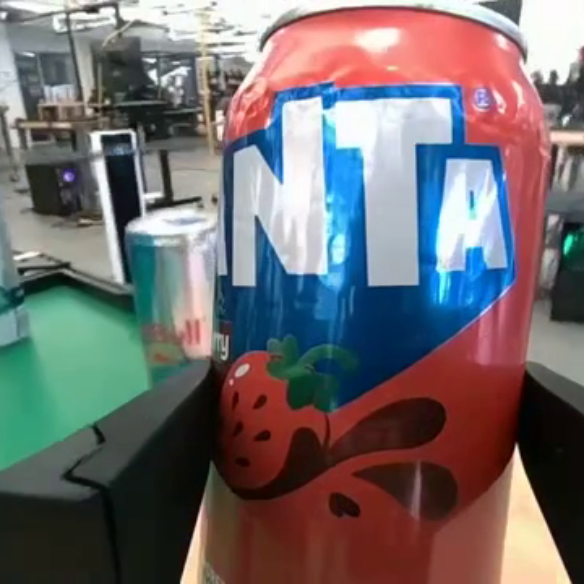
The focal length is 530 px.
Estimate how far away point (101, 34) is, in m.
3.860
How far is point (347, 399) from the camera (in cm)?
8.2
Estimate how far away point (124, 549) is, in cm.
6.5
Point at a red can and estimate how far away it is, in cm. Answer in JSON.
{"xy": [386, 145], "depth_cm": 8.0}
